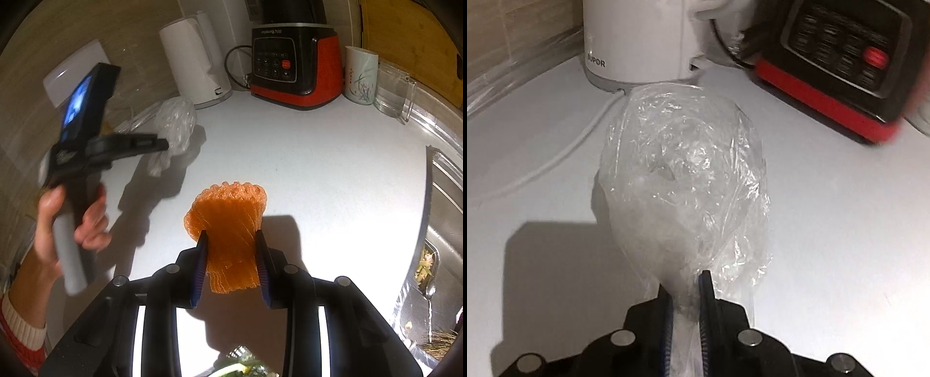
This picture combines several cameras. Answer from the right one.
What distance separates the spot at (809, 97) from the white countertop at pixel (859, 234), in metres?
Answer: 0.160
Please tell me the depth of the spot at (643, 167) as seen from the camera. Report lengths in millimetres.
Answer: 125
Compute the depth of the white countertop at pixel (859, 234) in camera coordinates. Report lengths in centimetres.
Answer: 22.3
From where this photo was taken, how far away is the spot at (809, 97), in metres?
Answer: 0.304
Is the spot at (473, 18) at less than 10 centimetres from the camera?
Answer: No.
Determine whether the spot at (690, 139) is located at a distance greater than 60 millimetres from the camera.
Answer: Yes.
